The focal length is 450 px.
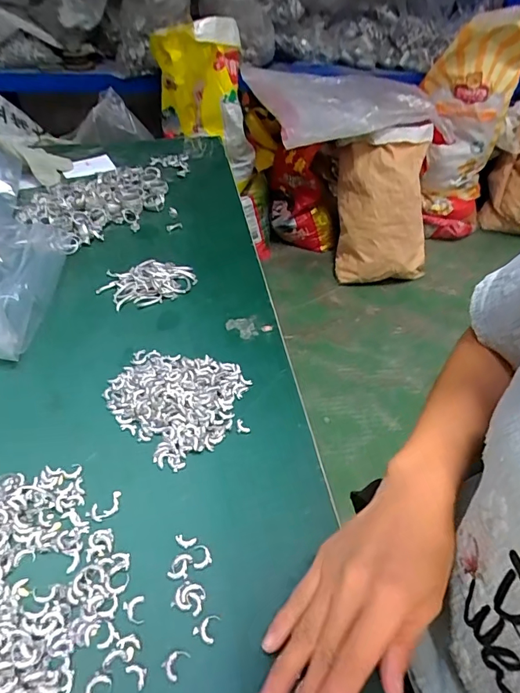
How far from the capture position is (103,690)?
253mm

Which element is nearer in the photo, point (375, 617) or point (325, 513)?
point (375, 617)

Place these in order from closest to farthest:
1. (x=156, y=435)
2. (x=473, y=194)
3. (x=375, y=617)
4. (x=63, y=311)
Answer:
(x=375, y=617) < (x=156, y=435) < (x=63, y=311) < (x=473, y=194)

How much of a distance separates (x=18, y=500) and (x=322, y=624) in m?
0.22

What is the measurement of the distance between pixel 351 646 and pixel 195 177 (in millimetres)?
605

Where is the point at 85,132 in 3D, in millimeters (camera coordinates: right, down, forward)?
(-581, -710, 1508)

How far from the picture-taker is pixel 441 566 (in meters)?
0.27

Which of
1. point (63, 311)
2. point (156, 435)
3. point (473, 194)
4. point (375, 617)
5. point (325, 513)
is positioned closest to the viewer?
point (375, 617)

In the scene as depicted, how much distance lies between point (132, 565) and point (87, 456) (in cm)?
9.5

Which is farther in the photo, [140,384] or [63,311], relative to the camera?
[63,311]

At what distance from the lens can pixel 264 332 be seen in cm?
45.5

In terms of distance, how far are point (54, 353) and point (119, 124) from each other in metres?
1.38

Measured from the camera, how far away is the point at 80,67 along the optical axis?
1819 mm

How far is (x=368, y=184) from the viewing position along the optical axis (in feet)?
4.97

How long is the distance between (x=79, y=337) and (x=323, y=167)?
4.584ft

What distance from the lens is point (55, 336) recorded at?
17.40 inches

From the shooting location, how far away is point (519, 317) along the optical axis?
32.5cm

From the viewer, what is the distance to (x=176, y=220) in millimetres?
584

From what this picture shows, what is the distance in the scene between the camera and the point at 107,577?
0.957ft

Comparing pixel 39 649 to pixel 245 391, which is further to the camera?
pixel 245 391

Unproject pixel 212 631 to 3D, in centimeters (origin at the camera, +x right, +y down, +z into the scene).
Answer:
(-2.9, 17.2, 27.4)

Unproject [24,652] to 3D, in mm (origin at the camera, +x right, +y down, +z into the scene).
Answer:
(-136, 176, 262)

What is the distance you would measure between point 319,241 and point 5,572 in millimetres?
1682
